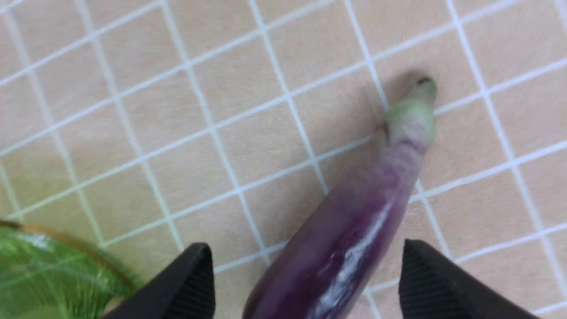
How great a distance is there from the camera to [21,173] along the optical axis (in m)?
0.178

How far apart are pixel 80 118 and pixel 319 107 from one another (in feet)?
0.325

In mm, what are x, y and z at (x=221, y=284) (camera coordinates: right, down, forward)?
(-31, 51, 174)

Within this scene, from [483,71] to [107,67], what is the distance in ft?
0.462

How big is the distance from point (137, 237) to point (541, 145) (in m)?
0.162

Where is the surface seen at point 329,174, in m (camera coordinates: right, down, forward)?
(0.015, 0.003, 0.161)

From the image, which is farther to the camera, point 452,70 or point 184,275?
point 452,70

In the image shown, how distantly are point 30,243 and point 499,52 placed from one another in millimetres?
202

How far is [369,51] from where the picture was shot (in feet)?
0.473

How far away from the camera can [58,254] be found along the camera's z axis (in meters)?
0.178

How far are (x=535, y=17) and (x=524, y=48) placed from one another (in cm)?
1.0

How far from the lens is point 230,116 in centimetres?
15.6

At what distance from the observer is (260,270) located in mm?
172

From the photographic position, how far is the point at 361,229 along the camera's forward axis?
0.127 m

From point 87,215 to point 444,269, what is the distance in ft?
0.491

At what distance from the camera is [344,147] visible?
0.516 ft

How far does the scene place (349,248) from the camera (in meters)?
0.126

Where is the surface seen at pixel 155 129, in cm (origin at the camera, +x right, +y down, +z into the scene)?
(-5.5, -1.5, 16.2)

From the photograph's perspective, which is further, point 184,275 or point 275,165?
point 275,165

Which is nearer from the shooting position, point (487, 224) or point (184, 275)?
point (184, 275)

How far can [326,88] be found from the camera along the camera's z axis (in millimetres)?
149
